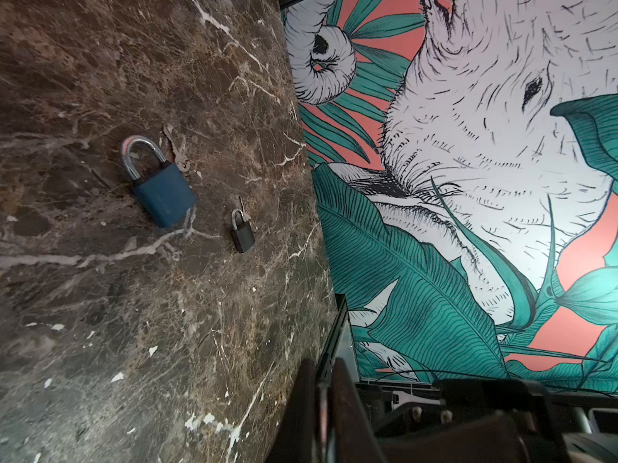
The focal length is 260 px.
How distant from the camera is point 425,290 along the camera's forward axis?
68.3cm

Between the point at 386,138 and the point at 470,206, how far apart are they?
0.818 ft

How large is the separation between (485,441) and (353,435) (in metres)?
0.08

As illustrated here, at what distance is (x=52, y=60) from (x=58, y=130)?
44mm

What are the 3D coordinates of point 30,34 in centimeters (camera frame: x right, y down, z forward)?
(-17.5, -11.7, 16.8)

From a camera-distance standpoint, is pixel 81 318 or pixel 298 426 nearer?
pixel 298 426

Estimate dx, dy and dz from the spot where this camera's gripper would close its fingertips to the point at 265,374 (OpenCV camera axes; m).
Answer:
(-0.063, 0.135, 0.270)

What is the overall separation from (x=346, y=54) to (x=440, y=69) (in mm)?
213

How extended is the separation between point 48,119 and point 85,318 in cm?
12.3

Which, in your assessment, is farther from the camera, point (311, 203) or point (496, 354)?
point (496, 354)

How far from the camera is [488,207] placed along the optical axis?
57.7 cm

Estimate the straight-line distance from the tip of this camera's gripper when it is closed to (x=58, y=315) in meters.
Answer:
0.17

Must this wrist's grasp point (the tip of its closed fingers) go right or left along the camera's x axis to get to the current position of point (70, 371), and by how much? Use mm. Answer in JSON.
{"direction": "left", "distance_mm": 153}

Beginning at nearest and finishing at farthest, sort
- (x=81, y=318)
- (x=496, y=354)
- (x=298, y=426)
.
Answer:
(x=298, y=426)
(x=81, y=318)
(x=496, y=354)

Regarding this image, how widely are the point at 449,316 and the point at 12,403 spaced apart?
0.77 meters

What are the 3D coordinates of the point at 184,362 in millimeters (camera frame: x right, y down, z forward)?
(-114, 113, 251)

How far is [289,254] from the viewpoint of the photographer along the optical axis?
18.50 inches

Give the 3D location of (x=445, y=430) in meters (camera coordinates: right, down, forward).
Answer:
(0.055, 0.074, 0.104)

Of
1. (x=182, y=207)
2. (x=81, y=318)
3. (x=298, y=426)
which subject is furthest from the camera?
(x=182, y=207)

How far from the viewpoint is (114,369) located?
196 millimetres

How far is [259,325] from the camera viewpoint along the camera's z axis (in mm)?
365

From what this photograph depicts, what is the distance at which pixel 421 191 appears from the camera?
61.8 cm

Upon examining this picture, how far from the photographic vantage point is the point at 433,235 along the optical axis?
63.6cm

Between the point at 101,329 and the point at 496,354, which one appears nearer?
the point at 101,329

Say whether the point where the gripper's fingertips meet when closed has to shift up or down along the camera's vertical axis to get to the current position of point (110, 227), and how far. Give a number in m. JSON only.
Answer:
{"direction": "up", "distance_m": 0.051}

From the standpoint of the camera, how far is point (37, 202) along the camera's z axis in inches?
6.50

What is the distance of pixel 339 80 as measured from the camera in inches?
24.17
